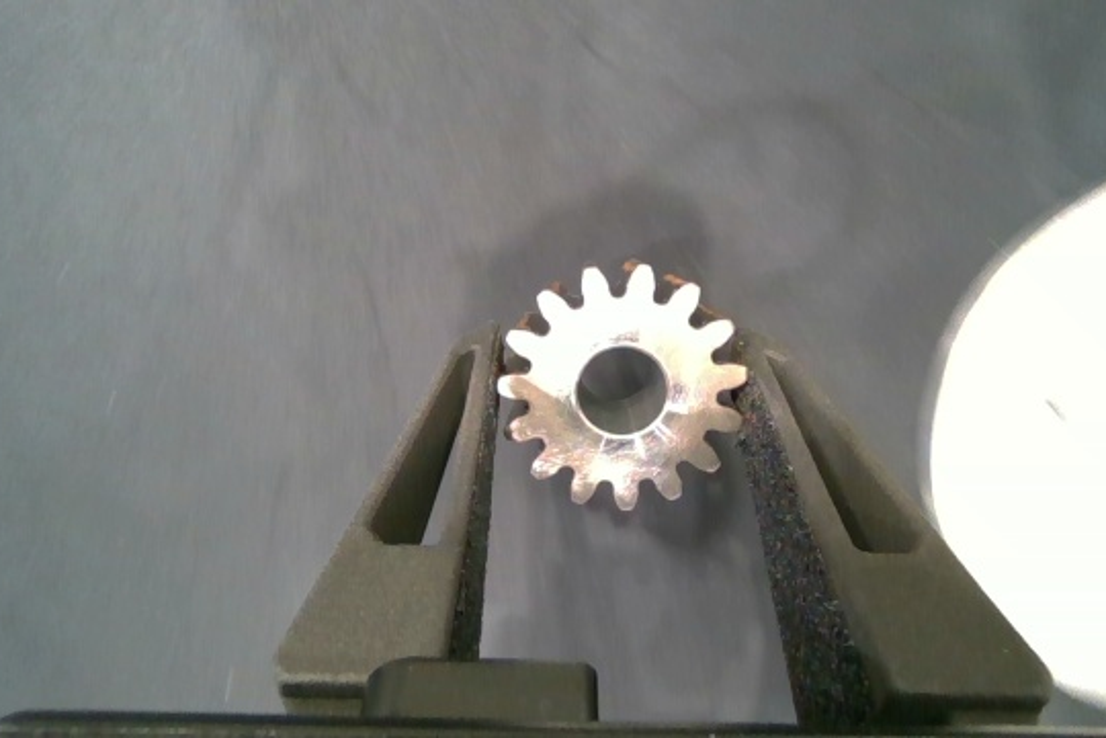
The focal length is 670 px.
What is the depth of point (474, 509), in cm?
8.5
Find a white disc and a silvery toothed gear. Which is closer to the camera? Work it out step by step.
White disc: pixel (1084, 324), depth ≈ 16.2 cm
Silvery toothed gear: pixel (621, 439), depth ≈ 11.5 cm
Compare the depths: 11.5 < 16.2
Closer to the camera: silvery toothed gear
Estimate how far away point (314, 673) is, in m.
0.06
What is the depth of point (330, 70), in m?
0.16
